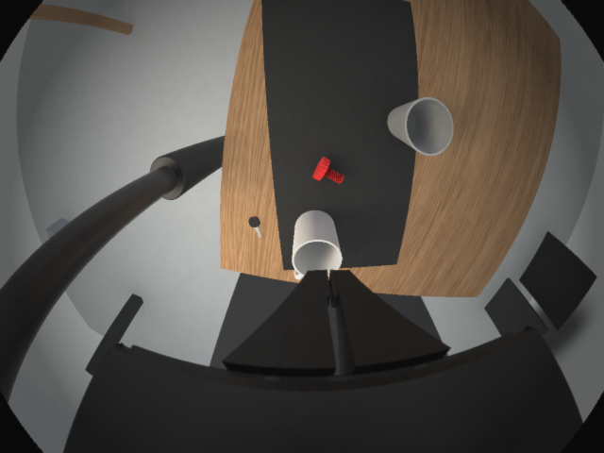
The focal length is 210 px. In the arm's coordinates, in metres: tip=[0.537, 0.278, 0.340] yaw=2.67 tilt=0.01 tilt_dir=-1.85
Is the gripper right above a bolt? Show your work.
Bolt: at (327, 172)
Spot straight below the gripper: (312, 157)
Error right in the image ~ 0.023 m
Error up in the image ~ -0.018 m
Image right, in the arm's axes = (cos(yaw), sin(yaw)) = (cos(2.67), sin(2.67)) = (-0.891, 0.454)
Image up, in the arm's axes = (-sin(yaw), cos(yaw)) = (-0.454, -0.891)
Move = error right * image right + error up * image up = 0.023 * (-0.891, 0.454) + (-0.018) * (-0.454, -0.891) = (-0.012, 0.026) m
New position = tip + move = (0.537, 0.278) + (-0.012, 0.026) = (0.525, 0.304) m
Length of the move = sqrt((-0.012)**2 + 0.026**2) = 0.029 m
Lined up (within 0.02 m)? 0.029 >= 0.02, so no
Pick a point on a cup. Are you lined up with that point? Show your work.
Cup: at (423, 125)
Spot straight below the gripper: (312, 157)
Error right in the image ~ 0.182 m
Error up in the image ~ 0.070 m
Image right, in the arm's axes = (cos(yaw), sin(yaw)) = (cos(2.67), sin(2.67)) = (-0.891, 0.454)
Image up, in the arm's axes = (-sin(yaw), cos(yaw)) = (-0.454, -0.891)
Move = error right * image right + error up * image up = 0.182 * (-0.891, 0.454) + 0.070 * (-0.454, -0.891) = (-0.194, 0.020) m
New position = tip + move = (0.537, 0.278) + (-0.194, 0.020) = (0.343, 0.298) m
Length of the move = sqrt((-0.194)**2 + 0.020**2) = 0.195 m
Lined up (within 0.02 m)? 0.195 >= 0.02, so no
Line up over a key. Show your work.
Key: at (255, 224)
Spot straight below the gripper: (312, 157)
Error right in the image ~ -0.108 m
Error up in the image ~ -0.123 m
Image right, in the arm's axes = (cos(yaw), sin(yaw)) = (cos(2.67), sin(2.67)) = (-0.891, 0.454)
Image up, in the arm's axes = (-sin(yaw), cos(yaw)) = (-0.454, -0.891)
Move = error right * image right + error up * image up = -0.108 * (-0.891, 0.454) + (-0.123) * (-0.454, -0.891) = (0.152, 0.061) m
New position = tip + move = (0.537, 0.278) + (0.152, 0.061) = (0.689, 0.339) m
Length of the move = sqrt(0.152**2 + 0.061**2) = 0.164 m
Lined up to begin with (within 0.02 m)? 0.164 >= 0.02, so no
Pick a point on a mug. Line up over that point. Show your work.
Mug: at (315, 251)
Spot straight below the gripper: (312, 157)
Error right in the image ~ 0.008 m
Error up in the image ~ -0.169 m
Image right, in the arm's axes = (cos(yaw), sin(yaw)) = (cos(2.67), sin(2.67)) = (-0.891, 0.454)
Image up, in the arm's axes = (-sin(yaw), cos(yaw)) = (-0.454, -0.891)
Move = error right * image right + error up * image up = 0.008 * (-0.891, 0.454) + (-0.169) * (-0.454, -0.891) = (0.070, 0.154) m
New position = tip + move = (0.537, 0.278) + (0.070, 0.154) = (0.607, 0.432) m
Length of the move = sqrt(0.070**2 + 0.154**2) = 0.169 m
Lined up to begin with (within 0.02 m)? 0.169 >= 0.02, so no
